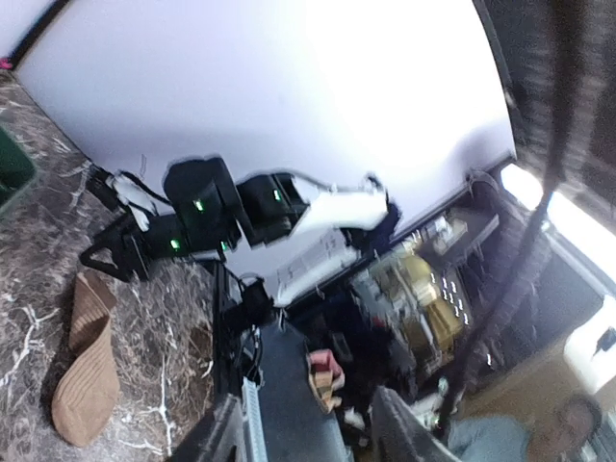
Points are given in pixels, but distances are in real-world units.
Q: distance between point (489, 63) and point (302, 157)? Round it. 0.57 metres
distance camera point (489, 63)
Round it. 0.70 metres
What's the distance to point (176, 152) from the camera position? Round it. 0.70 metres
